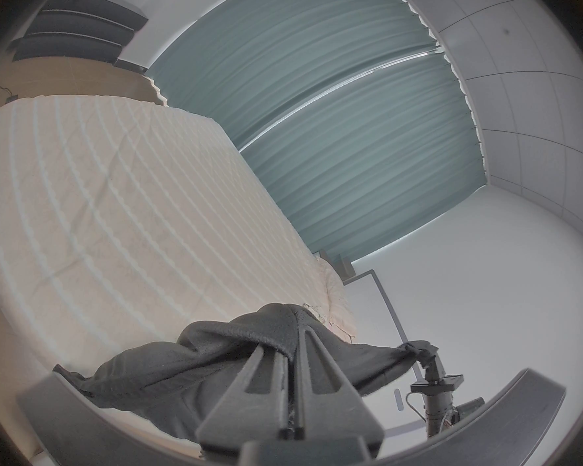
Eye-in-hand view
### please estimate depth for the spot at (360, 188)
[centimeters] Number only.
166.7

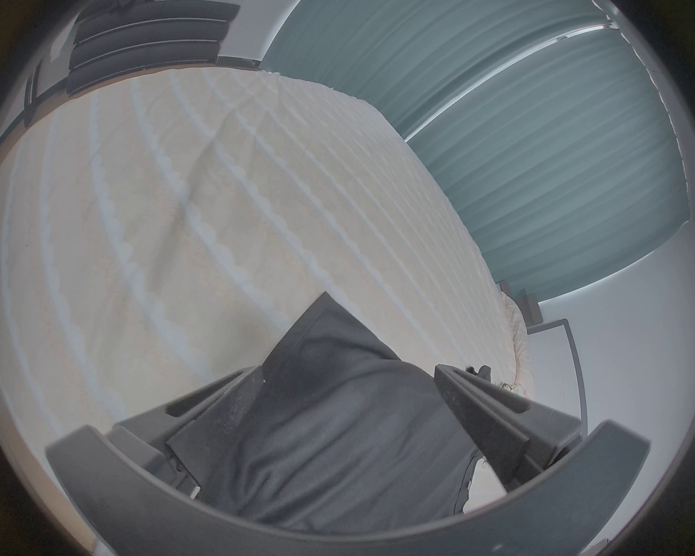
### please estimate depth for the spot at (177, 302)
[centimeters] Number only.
12.1

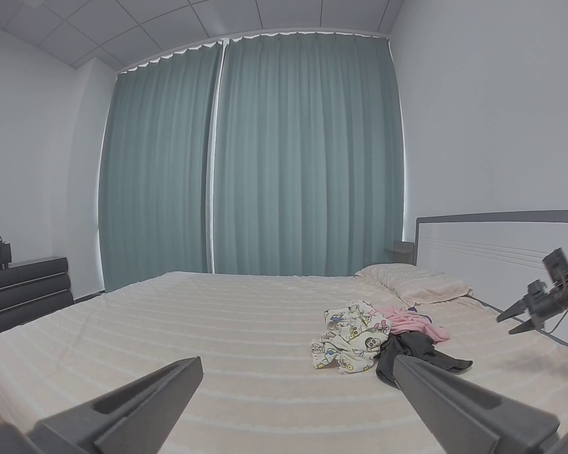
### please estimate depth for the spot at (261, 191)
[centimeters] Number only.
190.2

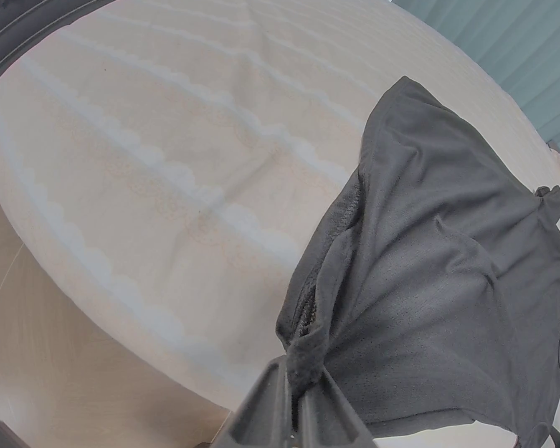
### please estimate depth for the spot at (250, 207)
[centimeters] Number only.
14.3

